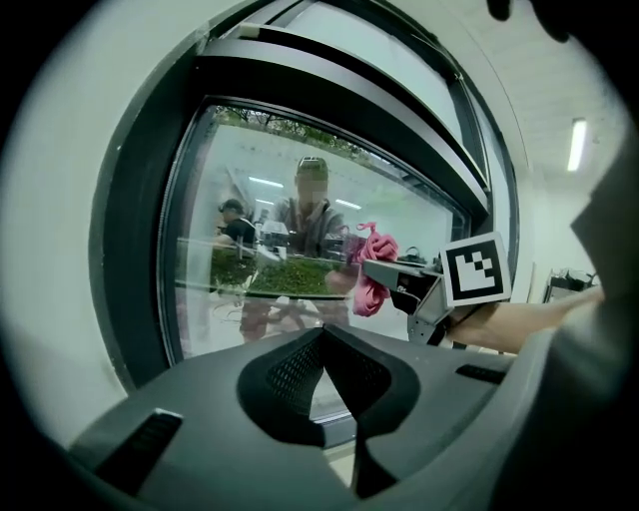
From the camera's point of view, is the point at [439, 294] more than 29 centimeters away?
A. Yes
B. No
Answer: B.
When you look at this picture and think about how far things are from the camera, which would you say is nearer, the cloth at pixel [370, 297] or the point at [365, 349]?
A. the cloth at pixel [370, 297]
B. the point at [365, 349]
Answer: B.
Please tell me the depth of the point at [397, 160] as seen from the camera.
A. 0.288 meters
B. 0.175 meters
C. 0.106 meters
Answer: A.
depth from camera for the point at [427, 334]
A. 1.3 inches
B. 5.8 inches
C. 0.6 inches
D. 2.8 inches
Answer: B.
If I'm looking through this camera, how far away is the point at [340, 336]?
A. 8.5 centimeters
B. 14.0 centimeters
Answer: A.
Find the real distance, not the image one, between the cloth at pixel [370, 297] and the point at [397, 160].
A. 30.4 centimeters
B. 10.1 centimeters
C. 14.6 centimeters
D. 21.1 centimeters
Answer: A.
